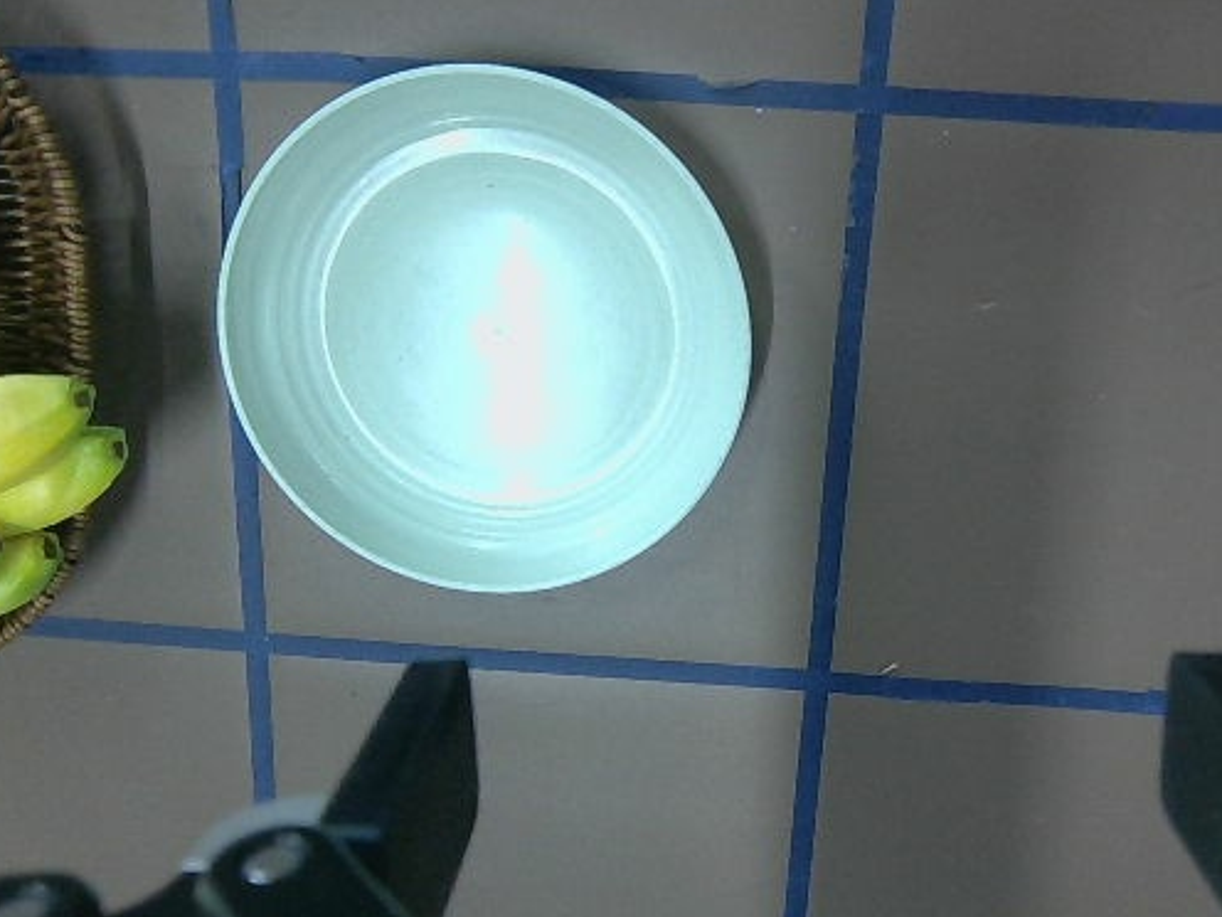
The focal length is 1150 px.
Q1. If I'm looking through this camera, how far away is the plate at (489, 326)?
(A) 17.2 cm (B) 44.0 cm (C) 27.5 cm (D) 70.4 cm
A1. B

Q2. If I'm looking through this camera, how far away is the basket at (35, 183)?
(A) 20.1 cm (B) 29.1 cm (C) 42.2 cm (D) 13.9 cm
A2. C

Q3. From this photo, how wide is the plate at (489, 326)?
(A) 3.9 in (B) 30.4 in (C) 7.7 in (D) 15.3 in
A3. C

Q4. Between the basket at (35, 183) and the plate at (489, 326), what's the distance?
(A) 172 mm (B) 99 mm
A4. A

